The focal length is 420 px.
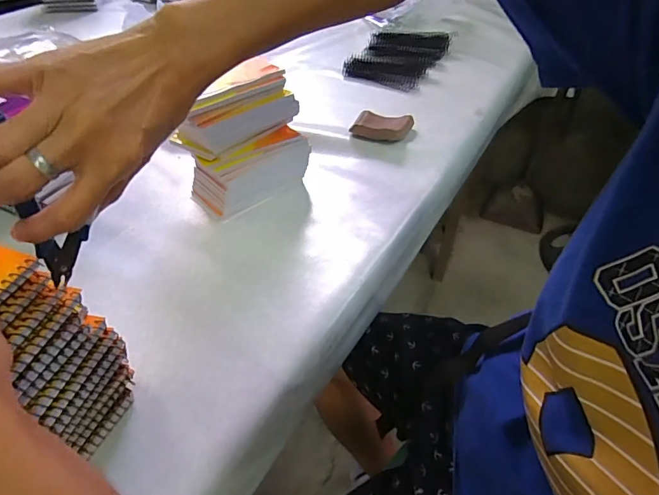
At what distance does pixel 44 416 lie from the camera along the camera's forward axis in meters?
0.270

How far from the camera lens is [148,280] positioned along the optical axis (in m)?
0.448

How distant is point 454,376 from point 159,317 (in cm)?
32.2

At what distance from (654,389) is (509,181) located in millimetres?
1836

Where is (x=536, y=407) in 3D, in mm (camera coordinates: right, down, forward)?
(148, 114, 305)

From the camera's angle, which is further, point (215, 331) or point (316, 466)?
point (316, 466)

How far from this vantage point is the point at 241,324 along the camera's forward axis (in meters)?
0.405

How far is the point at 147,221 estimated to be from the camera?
514mm

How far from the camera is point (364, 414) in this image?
2.205ft

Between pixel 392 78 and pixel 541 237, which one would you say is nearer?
pixel 392 78

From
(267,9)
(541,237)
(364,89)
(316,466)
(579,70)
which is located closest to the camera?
(267,9)

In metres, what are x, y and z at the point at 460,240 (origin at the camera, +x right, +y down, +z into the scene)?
(0.520, -0.027, 1.693)

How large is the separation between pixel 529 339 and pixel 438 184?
0.968ft

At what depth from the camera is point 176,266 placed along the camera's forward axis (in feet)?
1.509

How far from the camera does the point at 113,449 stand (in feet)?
1.051

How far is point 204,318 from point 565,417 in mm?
310

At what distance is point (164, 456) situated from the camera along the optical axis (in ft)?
1.040

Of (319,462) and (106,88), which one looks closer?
(106,88)

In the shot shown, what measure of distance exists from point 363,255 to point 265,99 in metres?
0.213

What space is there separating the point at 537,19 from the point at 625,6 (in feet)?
0.177

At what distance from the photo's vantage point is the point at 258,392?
14.00 inches

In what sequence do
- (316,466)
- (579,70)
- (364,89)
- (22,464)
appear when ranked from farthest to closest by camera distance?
(316,466), (364,89), (579,70), (22,464)

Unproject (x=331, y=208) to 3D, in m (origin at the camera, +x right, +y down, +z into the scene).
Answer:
(0.002, -0.050, 0.540)
